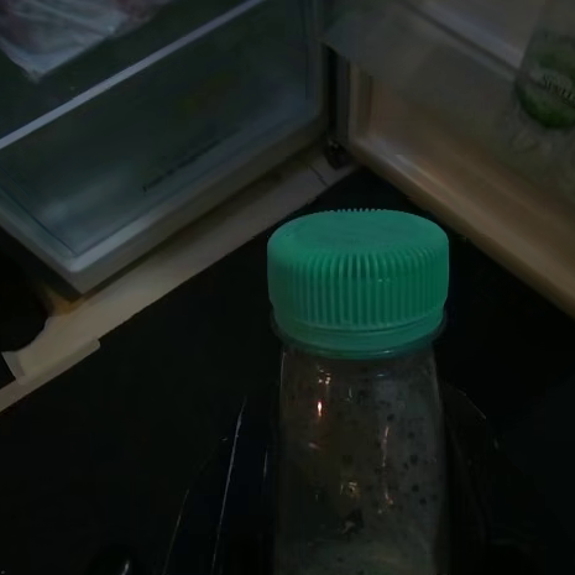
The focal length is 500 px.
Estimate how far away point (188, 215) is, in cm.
78.0
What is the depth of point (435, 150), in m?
0.675
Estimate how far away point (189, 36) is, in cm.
55.9
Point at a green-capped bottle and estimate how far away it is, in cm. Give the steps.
Position in the image: (357, 407)
Opposite edges: (280, 401), (441, 401)
Apparent size = 441 - 280 = 161 px
Real size ≈ 2.6 cm
Depth = focal length × real size / apparent size = 500 × 2.6 / 161 = 8.1 cm
